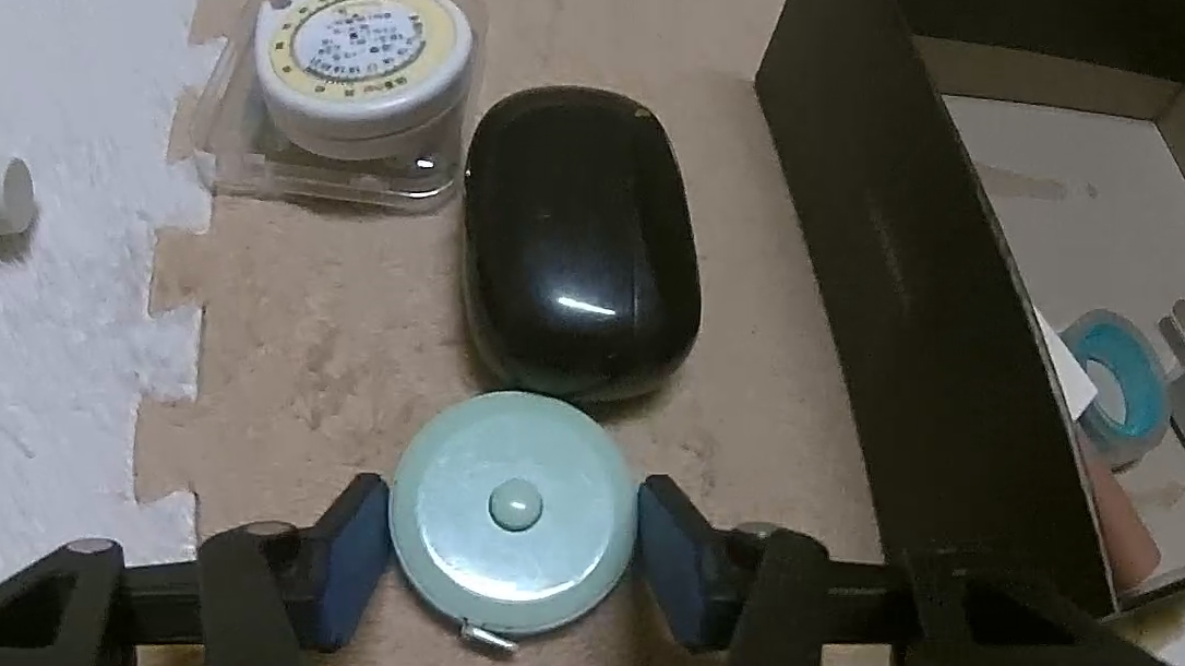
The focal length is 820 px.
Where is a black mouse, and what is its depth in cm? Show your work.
Position in the image: (579, 269)
Edges: (465, 243), (693, 243)
Size in pixels = 693 − 465 = 228 px
Actual size ≈ 5.0 cm
Distance = focal length × actual size ÷ size in pixels = 820 × 5.0 ÷ 228 = 18.0 cm
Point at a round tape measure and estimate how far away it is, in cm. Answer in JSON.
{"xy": [361, 67], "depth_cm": 17.8}
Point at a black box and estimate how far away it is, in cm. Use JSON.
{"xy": [871, 116], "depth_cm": 16.7}
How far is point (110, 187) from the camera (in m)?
0.20
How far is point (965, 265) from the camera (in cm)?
13.7
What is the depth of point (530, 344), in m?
0.16
